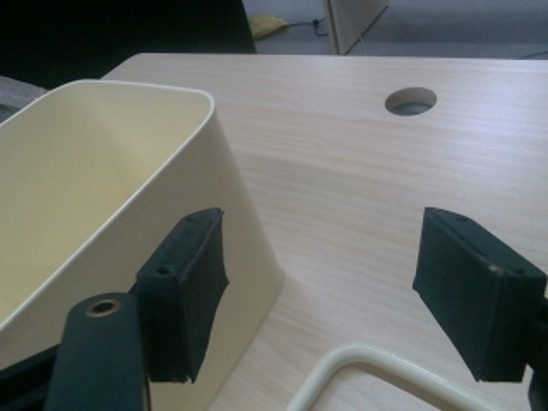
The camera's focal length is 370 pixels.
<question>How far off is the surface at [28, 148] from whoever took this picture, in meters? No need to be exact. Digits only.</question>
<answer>0.24</answer>
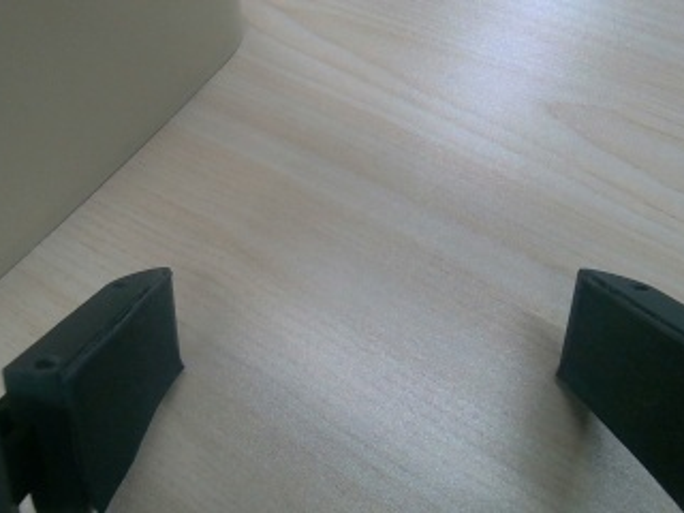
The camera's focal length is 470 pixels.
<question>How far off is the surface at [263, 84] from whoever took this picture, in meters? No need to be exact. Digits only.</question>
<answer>0.14</answer>
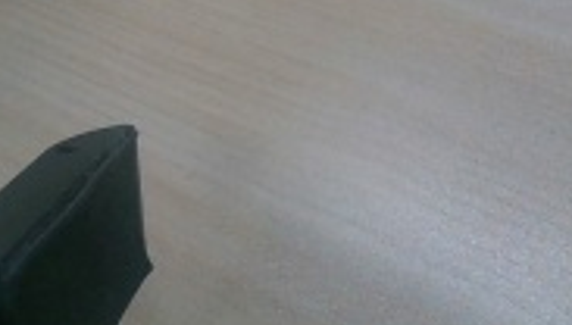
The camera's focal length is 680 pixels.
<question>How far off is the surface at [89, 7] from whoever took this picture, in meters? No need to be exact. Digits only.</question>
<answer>0.15</answer>
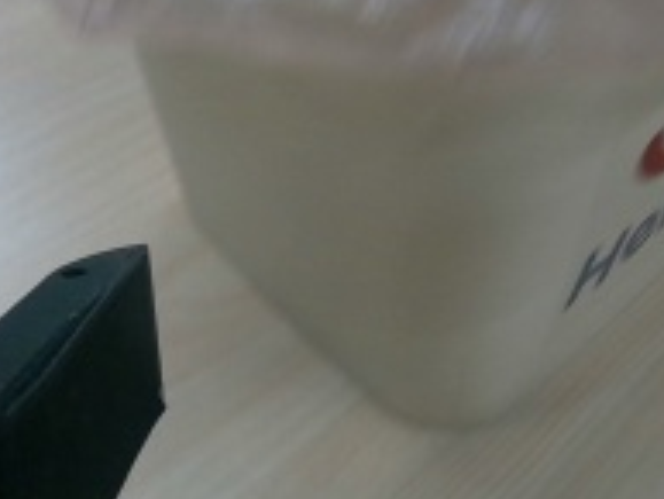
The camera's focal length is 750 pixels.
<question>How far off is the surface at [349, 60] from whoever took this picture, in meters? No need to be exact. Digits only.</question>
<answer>0.12</answer>
